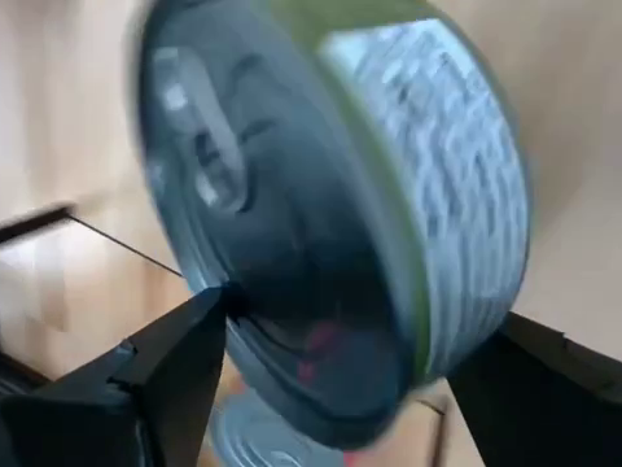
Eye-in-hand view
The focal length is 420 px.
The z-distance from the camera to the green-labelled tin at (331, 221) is 2.5 inches.
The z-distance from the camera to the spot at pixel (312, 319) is 3.1 inches.
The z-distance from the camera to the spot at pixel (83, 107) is 9.4 inches.
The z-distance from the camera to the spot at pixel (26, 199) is 11.0 inches.
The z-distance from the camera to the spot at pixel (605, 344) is 7.3 inches.
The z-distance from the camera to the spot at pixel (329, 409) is 3.4 inches.
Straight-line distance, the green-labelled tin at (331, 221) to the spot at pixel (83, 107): 9.1 inches.
